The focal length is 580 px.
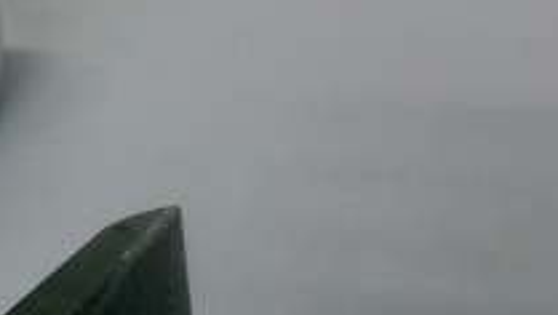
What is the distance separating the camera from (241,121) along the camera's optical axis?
186mm

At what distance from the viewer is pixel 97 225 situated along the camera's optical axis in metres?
0.179

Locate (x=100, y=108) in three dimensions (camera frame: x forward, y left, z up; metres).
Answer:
(0.214, 0.060, 0.016)

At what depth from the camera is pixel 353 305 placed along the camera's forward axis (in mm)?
135

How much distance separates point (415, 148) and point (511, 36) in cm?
4.9

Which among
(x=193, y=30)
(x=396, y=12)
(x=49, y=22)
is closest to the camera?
(x=396, y=12)

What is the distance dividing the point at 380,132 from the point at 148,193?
0.072m

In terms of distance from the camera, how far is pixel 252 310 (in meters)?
0.144

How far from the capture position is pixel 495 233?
0.134 m

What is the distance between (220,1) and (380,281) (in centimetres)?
13.6

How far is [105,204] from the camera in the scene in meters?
0.184

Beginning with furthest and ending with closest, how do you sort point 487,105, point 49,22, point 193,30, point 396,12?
1. point 49,22
2. point 193,30
3. point 396,12
4. point 487,105

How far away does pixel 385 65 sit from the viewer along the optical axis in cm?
18.0

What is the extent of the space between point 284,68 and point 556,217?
3.95 inches

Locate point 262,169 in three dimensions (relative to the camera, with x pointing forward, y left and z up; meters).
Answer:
(0.171, 0.004, -0.004)

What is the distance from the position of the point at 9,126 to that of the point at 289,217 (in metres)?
0.121

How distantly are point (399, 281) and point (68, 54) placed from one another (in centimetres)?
16.6

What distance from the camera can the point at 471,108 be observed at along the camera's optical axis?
159mm

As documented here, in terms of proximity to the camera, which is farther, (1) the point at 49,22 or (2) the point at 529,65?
(1) the point at 49,22

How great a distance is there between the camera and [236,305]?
0.480 ft

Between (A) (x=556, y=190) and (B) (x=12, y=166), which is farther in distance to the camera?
(B) (x=12, y=166)

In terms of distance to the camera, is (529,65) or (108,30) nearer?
(529,65)

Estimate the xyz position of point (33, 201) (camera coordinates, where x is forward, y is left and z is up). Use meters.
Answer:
(0.196, 0.076, -0.015)
